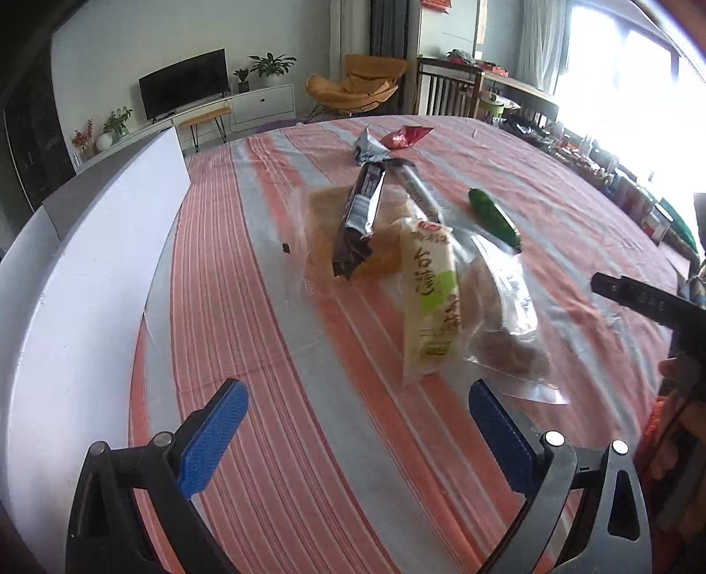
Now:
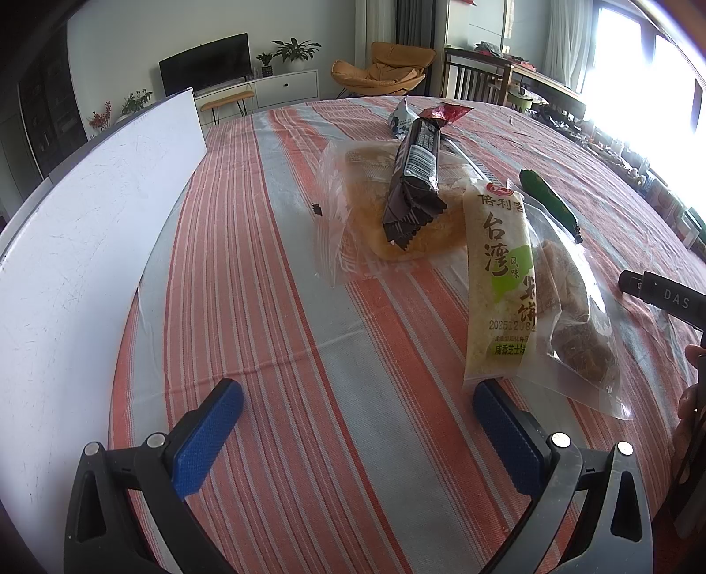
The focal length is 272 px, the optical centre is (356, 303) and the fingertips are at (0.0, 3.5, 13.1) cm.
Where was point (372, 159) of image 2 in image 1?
[329, 202]
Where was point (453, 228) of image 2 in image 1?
[394, 256]
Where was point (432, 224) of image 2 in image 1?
[370, 258]
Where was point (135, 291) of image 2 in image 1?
[142, 314]
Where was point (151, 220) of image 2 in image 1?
[149, 252]
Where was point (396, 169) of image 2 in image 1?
[343, 216]
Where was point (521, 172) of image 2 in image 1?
[470, 191]
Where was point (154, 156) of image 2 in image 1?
[146, 198]
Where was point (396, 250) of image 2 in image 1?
[343, 280]
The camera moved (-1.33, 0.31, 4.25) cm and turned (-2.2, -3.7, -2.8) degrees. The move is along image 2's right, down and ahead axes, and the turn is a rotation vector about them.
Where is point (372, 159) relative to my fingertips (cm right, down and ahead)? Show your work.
Same point in image 1: (329, 202)
Lens distortion: too large to triangulate
Depth by eye ≈ 14.0 cm
Right of the camera ≈ 0.9 cm
Down from the camera ≈ -8.2 cm
From the fingertips = (right, down, depth) − fingertips = (0.9, -8.2, 14.0) − (0.0, 3.5, 13.1) = (0.9, -11.7, 0.9) cm
Between the fingers? no
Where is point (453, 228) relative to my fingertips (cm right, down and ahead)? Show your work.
Same point in image 1: (394, 256)
Lens distortion: too large to triangulate
Depth by eye ≈ 14.2 cm
Right of the camera ≈ 5.4 cm
Down from the camera ≈ -4.2 cm
From the fingertips = (right, down, depth) − fingertips = (5.4, -4.2, 14.2) − (0.0, 3.5, 13.1) = (5.4, -7.7, 1.1) cm
Between the fingers? no
